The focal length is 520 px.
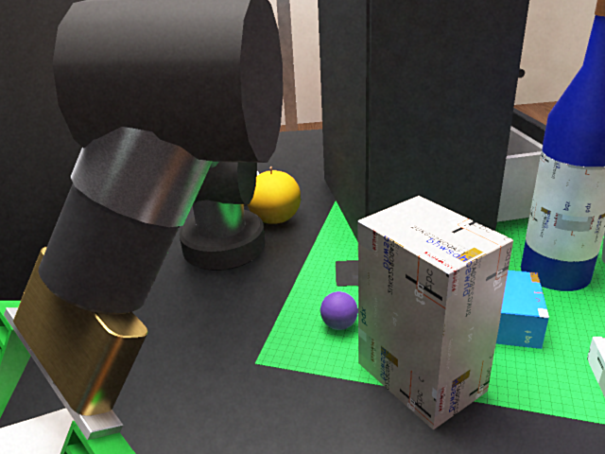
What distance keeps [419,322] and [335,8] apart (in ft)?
1.40

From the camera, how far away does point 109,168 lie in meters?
0.26

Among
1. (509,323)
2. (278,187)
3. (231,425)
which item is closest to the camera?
(231,425)

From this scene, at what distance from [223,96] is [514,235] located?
56.3 cm

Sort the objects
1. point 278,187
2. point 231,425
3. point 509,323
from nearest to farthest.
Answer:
point 231,425 < point 509,323 < point 278,187

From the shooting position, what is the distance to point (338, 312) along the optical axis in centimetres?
52.9

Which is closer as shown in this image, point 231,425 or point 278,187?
point 231,425

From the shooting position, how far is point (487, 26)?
548mm

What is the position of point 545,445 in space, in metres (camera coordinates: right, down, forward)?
(0.194, 0.175, 0.420)

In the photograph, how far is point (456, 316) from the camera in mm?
387

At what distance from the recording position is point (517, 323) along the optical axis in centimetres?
50.4

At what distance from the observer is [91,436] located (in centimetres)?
27.3

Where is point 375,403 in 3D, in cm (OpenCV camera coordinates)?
(6.5, 15.6, 46.6)

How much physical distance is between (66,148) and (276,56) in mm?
590

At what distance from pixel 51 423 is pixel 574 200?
0.51m

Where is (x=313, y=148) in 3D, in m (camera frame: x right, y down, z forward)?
(0.021, -0.149, 1.005)

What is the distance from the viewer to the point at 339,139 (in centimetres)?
72.4

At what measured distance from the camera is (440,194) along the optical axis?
25.11 inches

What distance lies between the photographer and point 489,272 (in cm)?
39.0

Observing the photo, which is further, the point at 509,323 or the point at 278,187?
the point at 278,187

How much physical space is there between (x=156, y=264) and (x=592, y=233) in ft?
1.53

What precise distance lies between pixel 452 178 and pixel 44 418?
0.49 meters
